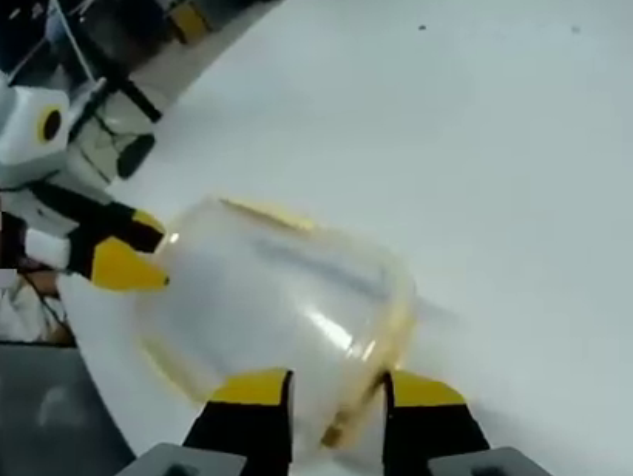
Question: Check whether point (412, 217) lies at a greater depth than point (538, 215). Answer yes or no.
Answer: Yes.

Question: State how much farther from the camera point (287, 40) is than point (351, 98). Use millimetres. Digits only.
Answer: 190

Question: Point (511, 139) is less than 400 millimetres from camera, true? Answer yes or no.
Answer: Yes.

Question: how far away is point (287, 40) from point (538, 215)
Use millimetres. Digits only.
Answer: 532

